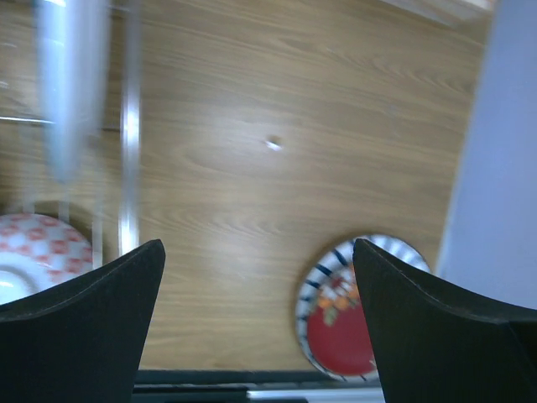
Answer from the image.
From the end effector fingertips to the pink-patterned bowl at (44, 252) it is 23 cm.
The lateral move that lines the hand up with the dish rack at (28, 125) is 23 cm left.
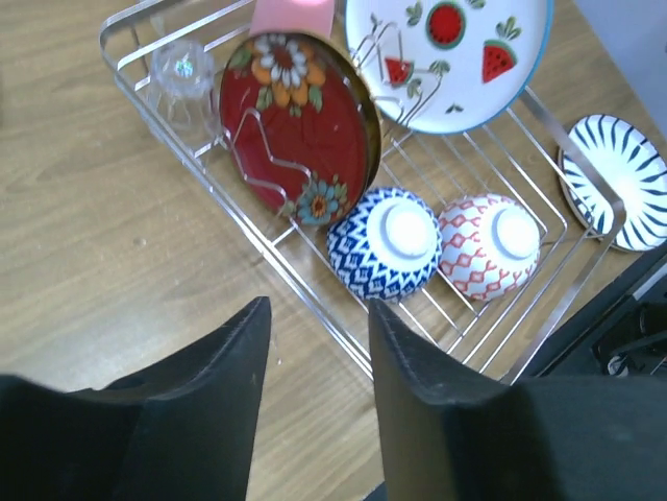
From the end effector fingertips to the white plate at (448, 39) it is 35 cm.
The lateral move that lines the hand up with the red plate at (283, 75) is 3 cm left.
